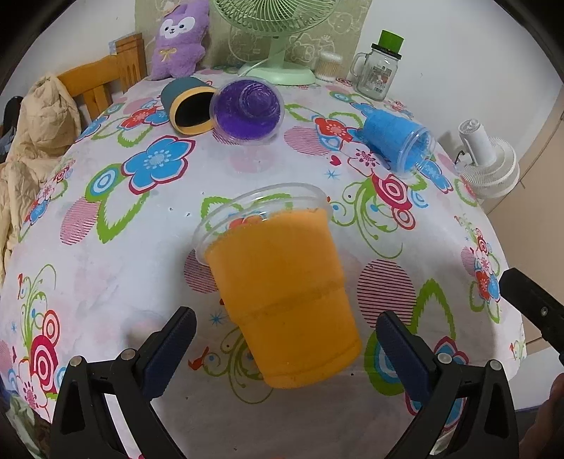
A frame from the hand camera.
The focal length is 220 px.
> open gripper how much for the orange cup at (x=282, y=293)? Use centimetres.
5.5 cm
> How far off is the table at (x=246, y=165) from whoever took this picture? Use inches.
7.8 in
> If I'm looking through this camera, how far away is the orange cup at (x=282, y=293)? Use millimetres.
82 mm
